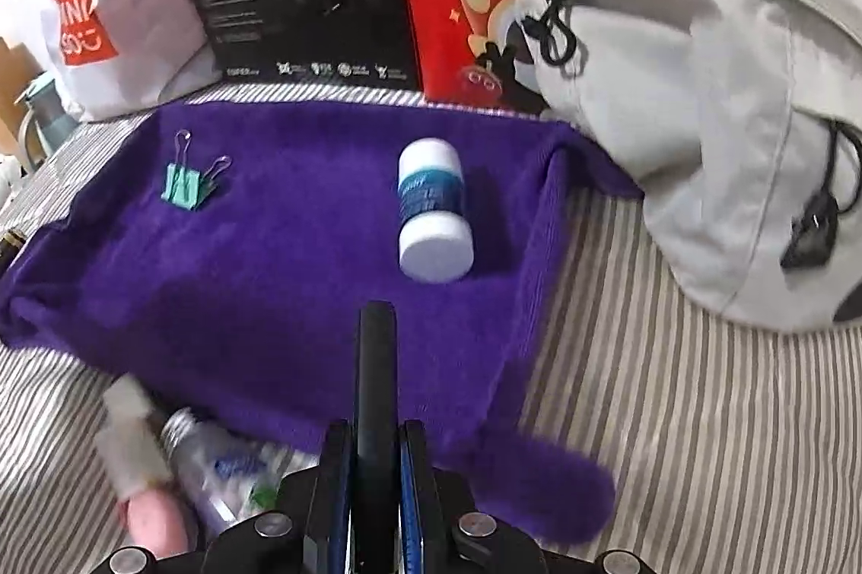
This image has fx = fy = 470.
Seen from the wrist camera, is moving the purple towel at <227, 306> toward the white cap at <434, 241> a move to the right or to the left?
Right
Is the white cap at <434, 241> too wide to fit between gripper fingers opened all the way to 1 cm? Yes or no?
Yes
